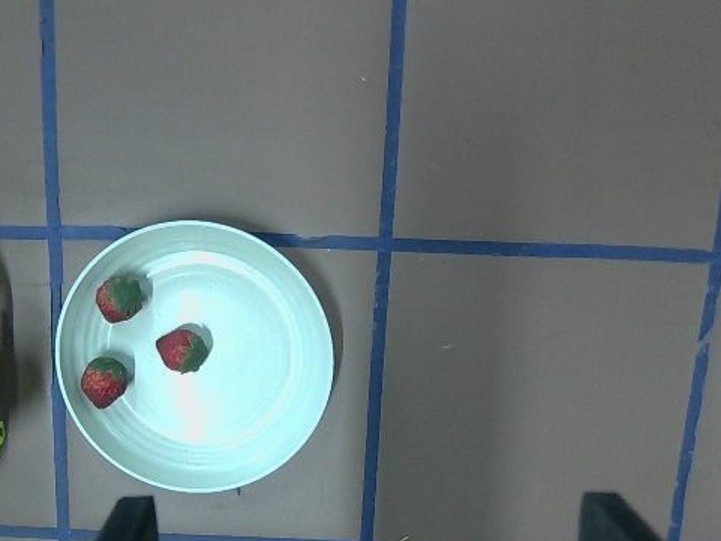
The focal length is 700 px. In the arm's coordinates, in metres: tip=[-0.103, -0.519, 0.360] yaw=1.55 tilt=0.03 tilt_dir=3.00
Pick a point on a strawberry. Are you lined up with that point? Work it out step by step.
Strawberry: at (105, 376)
Going straight down, the gripper lands at: (342, 304)
Offset right in the image ≈ -0.165 m
Offset up in the image ≈ -0.043 m
Image right, in the arm's axes = (cos(yaw), sin(yaw)) = (cos(1.55), sin(1.55)) = (0.021, 1.000)
Image up, in the arm's axes = (-sin(yaw), cos(yaw)) = (-1.000, 0.021)
Move = offset right × image right + offset up × image up = -0.165 × (0.021, 1.000) + (-0.043) × (-1.000, 0.021) = (0.040, -0.166) m
Target = tip + move = (-0.103, -0.519) + (0.040, -0.166) = (-0.063, -0.685) m
Distance to move = √(0.040² + (-0.166)²) = 0.171 m
Lined up (within 0.02 m)? 0.171 ≥ 0.02, so no
